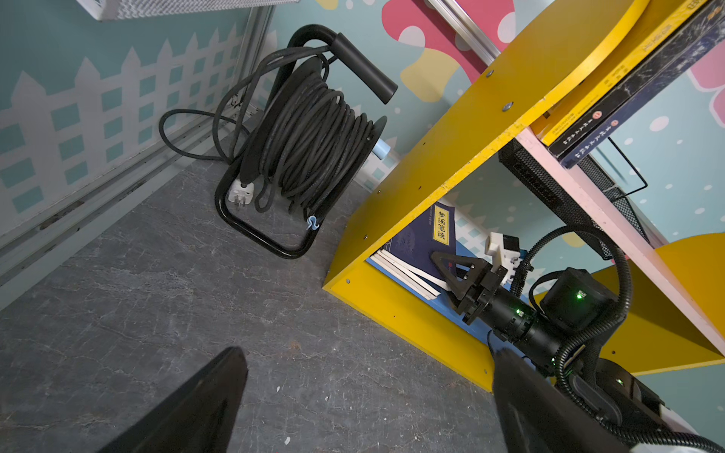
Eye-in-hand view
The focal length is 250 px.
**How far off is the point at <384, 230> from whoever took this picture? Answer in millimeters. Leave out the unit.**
373

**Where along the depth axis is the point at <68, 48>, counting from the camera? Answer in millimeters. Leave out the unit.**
267

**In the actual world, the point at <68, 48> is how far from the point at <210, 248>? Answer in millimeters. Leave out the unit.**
264

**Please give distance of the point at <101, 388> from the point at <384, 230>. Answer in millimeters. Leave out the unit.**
362

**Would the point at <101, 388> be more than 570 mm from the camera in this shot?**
no

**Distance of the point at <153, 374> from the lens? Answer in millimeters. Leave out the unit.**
299

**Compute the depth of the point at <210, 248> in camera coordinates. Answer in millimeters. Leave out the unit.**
408

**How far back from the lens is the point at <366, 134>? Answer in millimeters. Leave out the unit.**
380

